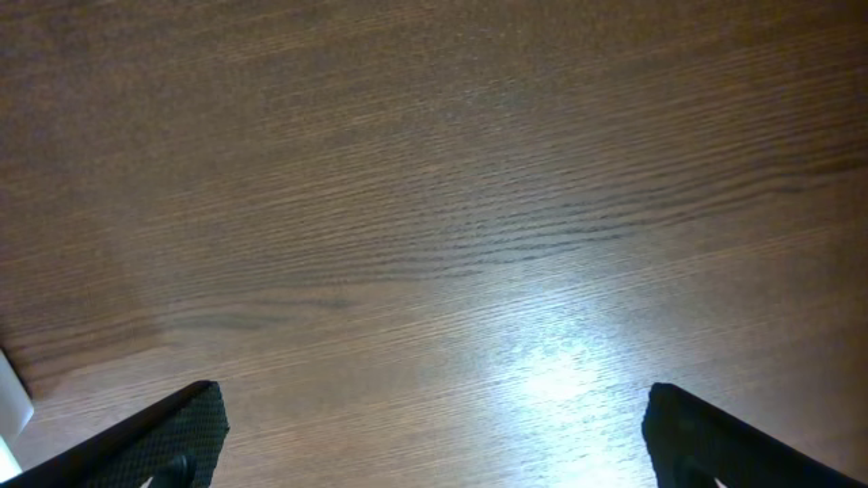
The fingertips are 0.149 meters off the table.
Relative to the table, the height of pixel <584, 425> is 0.000 meters.
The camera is 0.227 meters above the table.
